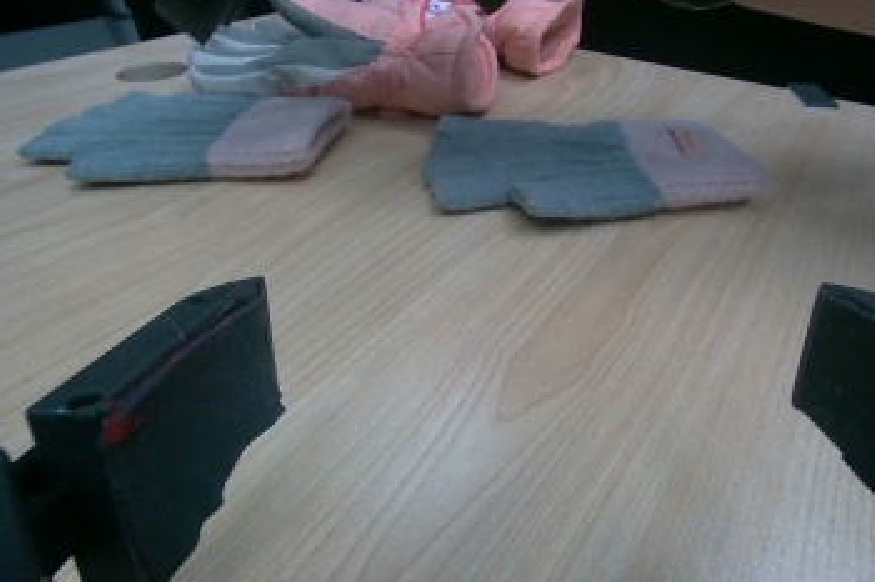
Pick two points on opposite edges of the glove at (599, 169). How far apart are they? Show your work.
Physical span ~ 16.5 cm
Opposite edges: (426, 167), (761, 171)
Apparent span = sqrt((761 - 426)**2 + (171 - 167)**2) = 335 px
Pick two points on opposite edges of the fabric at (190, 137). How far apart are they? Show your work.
Physical span ~ 15.9 cm
Opposite edges: (36, 137), (333, 137)
Apparent span = 333 - 36 = 297 px
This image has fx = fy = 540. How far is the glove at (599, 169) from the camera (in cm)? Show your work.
Distance = focal length * physical span / apparent span = 540 * 16.5 / 335 = 26.6 cm
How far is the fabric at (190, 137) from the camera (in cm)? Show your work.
Distance = focal length * physical span / apparent span = 540 * 15.9 / 297 = 28.9 cm
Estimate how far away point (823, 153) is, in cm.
31.4
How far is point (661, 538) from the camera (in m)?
0.131
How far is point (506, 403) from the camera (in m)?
0.163
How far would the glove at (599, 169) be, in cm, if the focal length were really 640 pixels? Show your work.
Distance = focal length * physical span / apparent span = 640 * 16.5 / 335 = 31.5 cm
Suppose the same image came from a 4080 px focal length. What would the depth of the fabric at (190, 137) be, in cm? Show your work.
Distance = focal length * physical span / apparent span = 4080 * 15.9 / 297 = 218.4 cm
